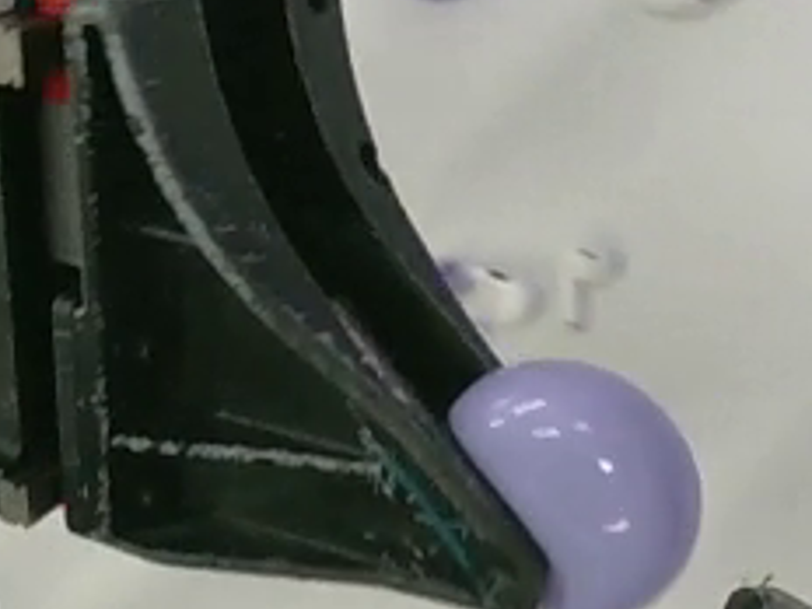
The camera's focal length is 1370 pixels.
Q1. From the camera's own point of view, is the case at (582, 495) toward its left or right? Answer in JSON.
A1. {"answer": "right"}

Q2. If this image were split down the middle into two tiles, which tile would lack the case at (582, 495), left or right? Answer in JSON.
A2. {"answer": "left"}

